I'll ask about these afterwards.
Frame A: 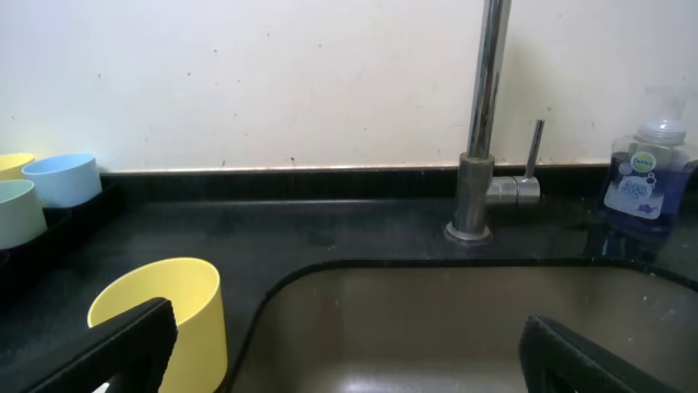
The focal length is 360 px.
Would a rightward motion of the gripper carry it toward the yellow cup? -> no
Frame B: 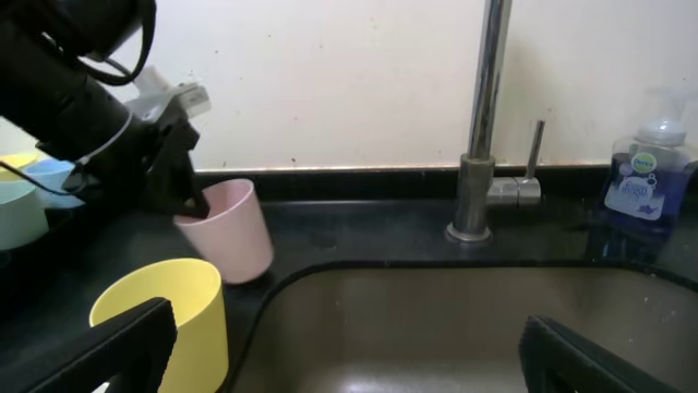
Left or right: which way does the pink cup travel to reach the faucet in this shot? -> right
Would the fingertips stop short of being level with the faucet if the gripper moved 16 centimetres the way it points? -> yes
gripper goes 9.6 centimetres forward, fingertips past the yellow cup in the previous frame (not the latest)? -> no
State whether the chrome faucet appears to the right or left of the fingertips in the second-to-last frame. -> right
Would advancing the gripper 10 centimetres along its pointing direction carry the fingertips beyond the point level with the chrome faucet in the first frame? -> no
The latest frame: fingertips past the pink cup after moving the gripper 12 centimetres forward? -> no
